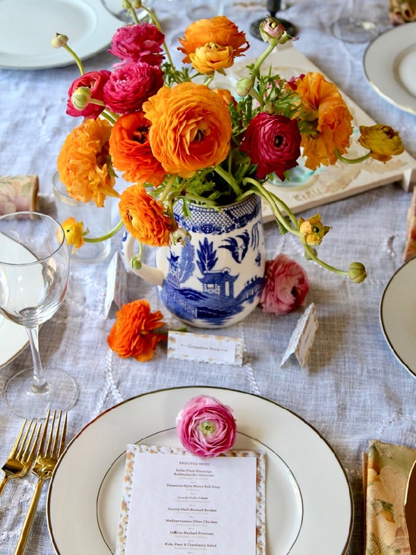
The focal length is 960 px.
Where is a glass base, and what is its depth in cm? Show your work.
Location: (40, 400)
Opposite edges: (4, 398), (76, 389)
Size in the image = √((76 - 4)² + (398 - 389)²) = 73 px
True size ≈ 7.6 cm
Depth = focal length · true size / size in the image = 960 · 7.6 / 73 = 99.9 cm
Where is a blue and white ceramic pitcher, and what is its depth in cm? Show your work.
Location: (211, 264)
Opposite edges: (171, 311), (260, 201)
Size in the image = √((260 - 171)² + (311 - 201)²) = 141 px
True size ≈ 14.7 cm
Depth = focal length · true size / size in the image = 960 · 14.7 / 141 = 100.1 cm
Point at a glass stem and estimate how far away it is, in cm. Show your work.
Location: (37, 362)
Opposite edges: (32, 328), (40, 392)
Size in the image = √((40 - 32)² + (392 - 328)²) = 64 px
True size ≈ 6.7 cm
Depth = focal length · true size / size in the image = 960 · 6.7 / 64 = 100.5 cm
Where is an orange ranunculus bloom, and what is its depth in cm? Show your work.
Location: (323, 120)
Opposite edges: (317, 73), (329, 164)
Size in the image = √((329 - 317)² + (164 - 73)²) = 92 px
True size ≈ 8.7 cm
Depth = focal length · true size / size in the image = 960 · 8.7 / 92 = 90.8 cm
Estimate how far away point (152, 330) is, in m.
1.039
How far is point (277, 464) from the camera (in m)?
0.919
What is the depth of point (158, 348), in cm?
104.6
